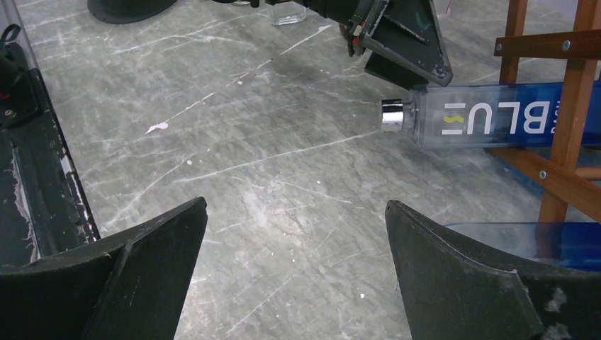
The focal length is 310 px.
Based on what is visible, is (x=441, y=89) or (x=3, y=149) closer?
(x=441, y=89)

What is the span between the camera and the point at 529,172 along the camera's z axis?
27.9 centimetres

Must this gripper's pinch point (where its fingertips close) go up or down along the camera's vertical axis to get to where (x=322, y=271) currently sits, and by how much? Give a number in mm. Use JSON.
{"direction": "down", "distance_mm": 90}

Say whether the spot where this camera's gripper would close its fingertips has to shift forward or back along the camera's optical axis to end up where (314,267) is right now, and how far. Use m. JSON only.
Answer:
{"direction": "forward", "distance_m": 0.178}

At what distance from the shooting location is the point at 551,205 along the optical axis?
0.262 meters

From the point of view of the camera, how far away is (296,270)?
0.327m

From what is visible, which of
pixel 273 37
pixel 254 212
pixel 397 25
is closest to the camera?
pixel 397 25

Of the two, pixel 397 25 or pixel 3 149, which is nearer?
pixel 397 25

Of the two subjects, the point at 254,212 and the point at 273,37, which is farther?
the point at 273,37

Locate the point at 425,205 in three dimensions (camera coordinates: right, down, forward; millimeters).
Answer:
(135, 42, 346)

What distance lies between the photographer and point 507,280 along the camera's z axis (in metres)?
0.058

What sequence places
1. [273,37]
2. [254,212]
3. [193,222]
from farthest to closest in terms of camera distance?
1. [273,37]
2. [254,212]
3. [193,222]

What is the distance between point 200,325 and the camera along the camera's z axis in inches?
12.27

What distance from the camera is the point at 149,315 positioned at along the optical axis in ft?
0.320

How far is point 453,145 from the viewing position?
29.7 cm

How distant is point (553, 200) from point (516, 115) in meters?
0.081

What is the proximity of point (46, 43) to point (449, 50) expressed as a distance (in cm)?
69.0

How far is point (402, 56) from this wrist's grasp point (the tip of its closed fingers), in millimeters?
178

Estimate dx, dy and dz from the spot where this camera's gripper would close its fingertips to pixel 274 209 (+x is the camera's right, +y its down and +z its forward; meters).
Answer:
(-0.031, 0.029, 0.212)

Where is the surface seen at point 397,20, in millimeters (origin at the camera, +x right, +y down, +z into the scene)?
(75, -121, 251)

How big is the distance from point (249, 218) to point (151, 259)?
26.3 centimetres

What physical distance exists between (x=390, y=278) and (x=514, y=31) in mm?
288

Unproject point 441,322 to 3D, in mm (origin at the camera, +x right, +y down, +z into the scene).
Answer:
(38, 44, 86)

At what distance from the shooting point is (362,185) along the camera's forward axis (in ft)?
1.193

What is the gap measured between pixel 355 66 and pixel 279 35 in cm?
14.2

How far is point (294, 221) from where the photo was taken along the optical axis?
352 mm

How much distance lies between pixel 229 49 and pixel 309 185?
27.5 centimetres
